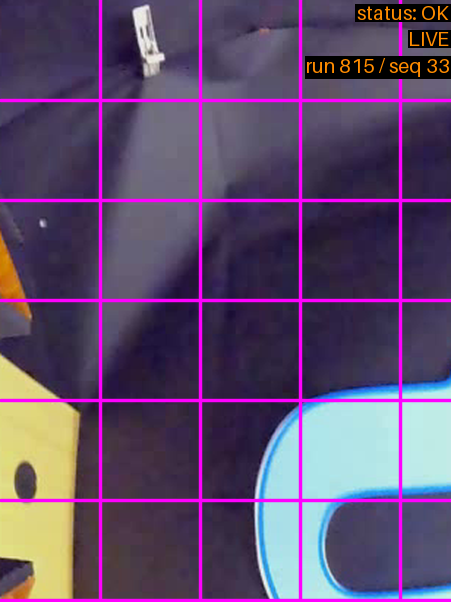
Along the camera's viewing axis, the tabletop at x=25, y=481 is 19.8in out.
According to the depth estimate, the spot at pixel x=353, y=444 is 18.1in from the camera.
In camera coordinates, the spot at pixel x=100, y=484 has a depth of 22.6in.
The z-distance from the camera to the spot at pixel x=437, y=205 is 20.9in.
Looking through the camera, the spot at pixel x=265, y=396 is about 20.9in away.
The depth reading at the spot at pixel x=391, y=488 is 16.9in.
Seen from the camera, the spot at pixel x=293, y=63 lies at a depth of 22.3in.
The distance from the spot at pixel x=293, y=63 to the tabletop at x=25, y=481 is 25.8in.
